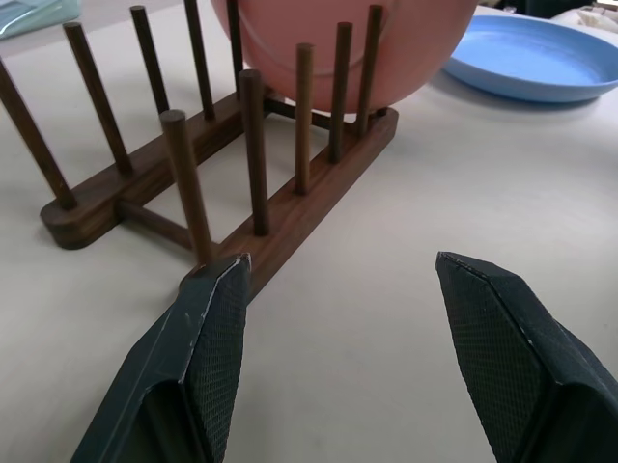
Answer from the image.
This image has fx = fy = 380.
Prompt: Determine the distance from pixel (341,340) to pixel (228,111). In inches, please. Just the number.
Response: 7.5

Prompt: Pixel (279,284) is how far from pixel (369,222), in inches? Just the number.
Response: 2.7

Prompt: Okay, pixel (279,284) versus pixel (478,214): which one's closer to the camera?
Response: pixel (279,284)

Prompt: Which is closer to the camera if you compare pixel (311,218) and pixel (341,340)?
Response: pixel (341,340)

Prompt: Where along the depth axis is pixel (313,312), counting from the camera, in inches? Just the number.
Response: 7.0

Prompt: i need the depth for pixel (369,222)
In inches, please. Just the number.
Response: 8.8

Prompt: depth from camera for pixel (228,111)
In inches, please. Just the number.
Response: 10.8

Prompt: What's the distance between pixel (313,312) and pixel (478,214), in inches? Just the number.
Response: 4.9

